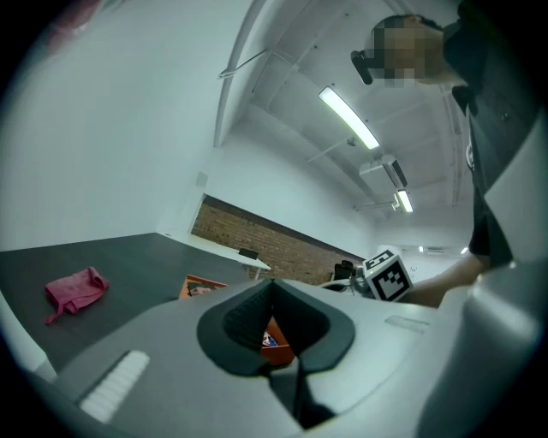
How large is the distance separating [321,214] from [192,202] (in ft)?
7.959

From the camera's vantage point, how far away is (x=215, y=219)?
1915 mm

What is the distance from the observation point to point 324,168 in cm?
273.4

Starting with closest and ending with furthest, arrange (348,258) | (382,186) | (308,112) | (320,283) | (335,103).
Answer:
(335,103) → (308,112) → (382,186) → (320,283) → (348,258)

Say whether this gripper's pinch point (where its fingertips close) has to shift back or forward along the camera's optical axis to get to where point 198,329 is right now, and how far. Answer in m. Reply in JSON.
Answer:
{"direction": "back", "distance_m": 0.064}

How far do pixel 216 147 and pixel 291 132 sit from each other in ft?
4.430

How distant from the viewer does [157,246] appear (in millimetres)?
607

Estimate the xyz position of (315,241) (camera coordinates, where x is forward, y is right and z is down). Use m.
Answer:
(2.724, 0.992, 0.539)

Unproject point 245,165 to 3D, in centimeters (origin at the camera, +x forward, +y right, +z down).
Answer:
(204.2, -41.4, -85.9)

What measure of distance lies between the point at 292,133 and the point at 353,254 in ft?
11.163

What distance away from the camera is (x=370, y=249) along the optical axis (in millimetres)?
3628

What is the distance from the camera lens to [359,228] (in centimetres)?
332.7

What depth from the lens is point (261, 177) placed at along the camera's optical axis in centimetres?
215.2

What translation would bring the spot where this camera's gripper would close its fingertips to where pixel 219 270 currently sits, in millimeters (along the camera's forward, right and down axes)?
(596, -307, 265)

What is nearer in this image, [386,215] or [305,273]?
[305,273]

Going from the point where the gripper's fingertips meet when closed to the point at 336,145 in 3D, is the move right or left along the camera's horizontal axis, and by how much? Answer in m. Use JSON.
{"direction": "right", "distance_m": 1.101}

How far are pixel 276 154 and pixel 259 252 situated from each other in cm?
183.9

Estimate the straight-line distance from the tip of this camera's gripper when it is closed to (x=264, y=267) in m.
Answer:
1.287

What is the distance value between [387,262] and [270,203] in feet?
6.819

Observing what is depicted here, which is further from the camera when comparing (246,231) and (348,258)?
(348,258)

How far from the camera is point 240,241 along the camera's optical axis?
2.060 meters

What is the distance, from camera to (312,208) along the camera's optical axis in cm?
258.2

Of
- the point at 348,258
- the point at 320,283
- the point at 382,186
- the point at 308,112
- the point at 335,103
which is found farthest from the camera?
the point at 348,258

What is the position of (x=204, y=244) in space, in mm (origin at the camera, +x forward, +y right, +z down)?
(1305, -718, 295)

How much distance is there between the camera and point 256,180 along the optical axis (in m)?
2.114

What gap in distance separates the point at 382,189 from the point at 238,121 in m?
3.066
